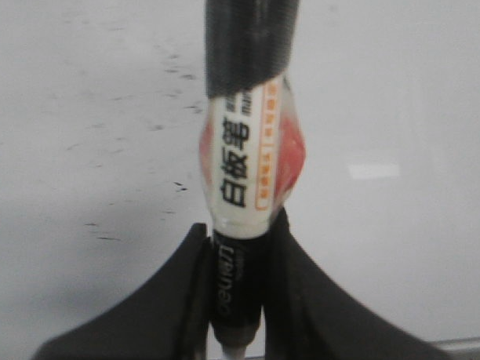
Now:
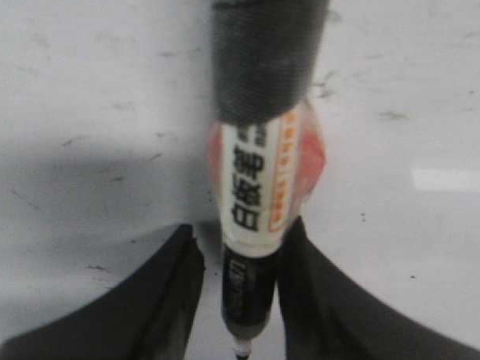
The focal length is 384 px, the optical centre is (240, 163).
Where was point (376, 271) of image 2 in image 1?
hidden
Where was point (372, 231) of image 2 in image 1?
hidden
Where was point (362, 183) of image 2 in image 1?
hidden
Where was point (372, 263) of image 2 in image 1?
hidden
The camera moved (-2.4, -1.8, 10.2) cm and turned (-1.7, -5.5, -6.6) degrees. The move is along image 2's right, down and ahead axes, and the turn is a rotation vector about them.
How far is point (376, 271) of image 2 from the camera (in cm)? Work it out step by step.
In image 1: hidden, so can't triangulate
Depth by eye ≈ 13.5 cm
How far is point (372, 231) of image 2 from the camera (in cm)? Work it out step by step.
In image 1: hidden, so can't triangulate
Depth by eye ≈ 12.4 cm
